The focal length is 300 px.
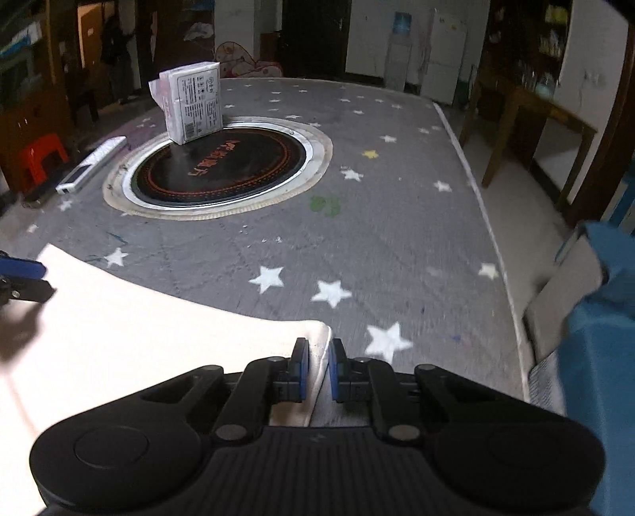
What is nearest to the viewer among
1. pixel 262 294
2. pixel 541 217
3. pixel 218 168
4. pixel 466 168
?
pixel 262 294

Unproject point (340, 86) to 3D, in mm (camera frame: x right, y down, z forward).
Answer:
(64, -518, 692)

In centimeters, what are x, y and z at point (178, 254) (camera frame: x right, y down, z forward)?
(-11.4, -1.7, 22.4)

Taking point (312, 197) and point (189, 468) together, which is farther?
point (312, 197)

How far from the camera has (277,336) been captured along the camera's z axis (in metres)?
0.162

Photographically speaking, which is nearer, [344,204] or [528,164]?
[344,204]

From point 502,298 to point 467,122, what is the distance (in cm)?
261.6

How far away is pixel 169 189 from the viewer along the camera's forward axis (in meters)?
0.299

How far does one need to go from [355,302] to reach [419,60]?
14.890 ft

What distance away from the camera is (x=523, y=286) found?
1.157m

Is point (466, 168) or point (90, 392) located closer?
point (90, 392)

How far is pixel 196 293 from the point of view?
19.9 cm

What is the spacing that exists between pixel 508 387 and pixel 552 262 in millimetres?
1679

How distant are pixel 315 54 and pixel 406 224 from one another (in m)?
4.537

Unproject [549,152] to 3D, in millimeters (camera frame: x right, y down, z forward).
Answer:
(2001, -1058, 1787)

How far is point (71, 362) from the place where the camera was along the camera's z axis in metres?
0.142

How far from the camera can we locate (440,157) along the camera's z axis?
39.4cm

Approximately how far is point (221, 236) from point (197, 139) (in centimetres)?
26.5

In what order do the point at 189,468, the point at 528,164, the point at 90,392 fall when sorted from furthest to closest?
the point at 528,164, the point at 90,392, the point at 189,468

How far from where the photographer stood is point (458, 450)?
0.151ft

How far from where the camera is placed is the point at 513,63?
2287 mm

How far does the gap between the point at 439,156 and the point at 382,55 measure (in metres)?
4.337

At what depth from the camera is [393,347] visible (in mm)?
179
